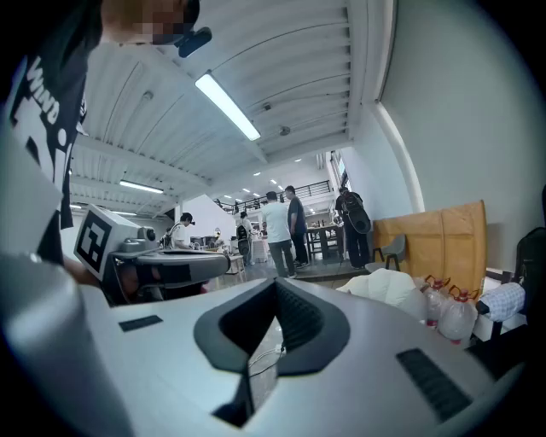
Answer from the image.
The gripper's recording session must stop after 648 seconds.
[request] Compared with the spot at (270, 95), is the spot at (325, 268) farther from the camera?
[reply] yep
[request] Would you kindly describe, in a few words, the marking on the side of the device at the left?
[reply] Black-and-white square marker pattern
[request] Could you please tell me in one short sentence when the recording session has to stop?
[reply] The recording session must stop after 648 seconds.
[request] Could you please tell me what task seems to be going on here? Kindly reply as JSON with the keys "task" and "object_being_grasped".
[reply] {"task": "a person seems to be handling or setting up gripper devices", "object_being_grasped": null}
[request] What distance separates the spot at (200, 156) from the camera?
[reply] 2.44 meters
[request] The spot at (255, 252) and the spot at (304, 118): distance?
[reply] 3.58 meters
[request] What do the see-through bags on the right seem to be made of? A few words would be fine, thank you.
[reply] Clear plastic
